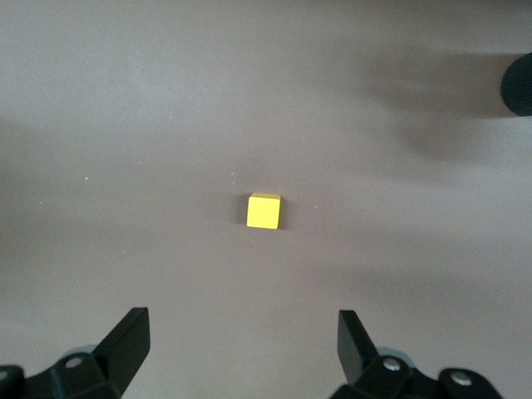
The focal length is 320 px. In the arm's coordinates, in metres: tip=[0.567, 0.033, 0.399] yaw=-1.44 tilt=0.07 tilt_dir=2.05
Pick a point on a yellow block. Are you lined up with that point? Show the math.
Yellow block: at (263, 205)
Going straight down, the gripper lands at: (274, 206)
Error right in the image ≈ -0.019 m
Error up in the image ≈ 0.001 m
Image right, in the arm's axes = (cos(yaw), sin(yaw)) = (cos(-1.44), sin(-1.44)) = (0.130, -0.991)
Image up, in the arm's axes = (-sin(yaw), cos(yaw)) = (0.991, 0.130)
Move = error right · image right + error up · image up = -0.019 · (0.130, -0.991) + 0.001 · (0.991, 0.130) = (-0.001, 0.019) m
Goal = tip + move = (0.567, 0.033) + (-0.001, 0.019) = (0.566, 0.052) m
Length of the move = √((-0.001)² + 0.019²) = 0.019 m
Lined up (within 0.02 m)? 0.019 < 0.02, so yes
